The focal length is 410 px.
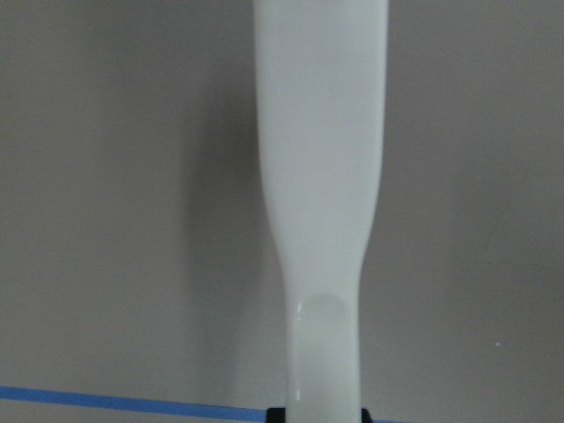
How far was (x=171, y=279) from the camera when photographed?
29.6 centimetres

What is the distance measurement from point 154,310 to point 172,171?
0.338 feet

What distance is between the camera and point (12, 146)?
10.80 inches

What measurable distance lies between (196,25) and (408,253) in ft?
0.72

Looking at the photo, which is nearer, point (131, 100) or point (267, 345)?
point (131, 100)

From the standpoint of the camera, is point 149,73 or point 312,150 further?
point 149,73

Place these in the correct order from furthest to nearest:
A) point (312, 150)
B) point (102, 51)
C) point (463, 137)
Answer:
point (463, 137), point (102, 51), point (312, 150)

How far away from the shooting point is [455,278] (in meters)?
0.31

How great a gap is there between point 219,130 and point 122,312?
15.0 cm

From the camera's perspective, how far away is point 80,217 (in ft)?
0.93

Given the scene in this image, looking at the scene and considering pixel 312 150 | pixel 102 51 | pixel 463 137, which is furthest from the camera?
pixel 463 137

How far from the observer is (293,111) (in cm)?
13.2

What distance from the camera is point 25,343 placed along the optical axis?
0.969 ft

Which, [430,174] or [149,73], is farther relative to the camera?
[430,174]

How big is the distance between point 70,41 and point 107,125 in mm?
58

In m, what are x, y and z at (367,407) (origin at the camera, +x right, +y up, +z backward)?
(0.067, -0.156, -0.321)

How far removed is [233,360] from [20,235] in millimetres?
177

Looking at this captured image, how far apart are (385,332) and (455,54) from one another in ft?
0.69

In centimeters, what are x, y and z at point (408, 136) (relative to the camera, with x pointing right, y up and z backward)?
(9.0, 5.3, -29.2)

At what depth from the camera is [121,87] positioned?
0.27m

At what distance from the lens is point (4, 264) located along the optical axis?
0.29 meters

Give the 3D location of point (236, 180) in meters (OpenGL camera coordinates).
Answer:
(-0.033, 0.021, -0.288)

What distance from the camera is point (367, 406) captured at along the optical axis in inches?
12.64
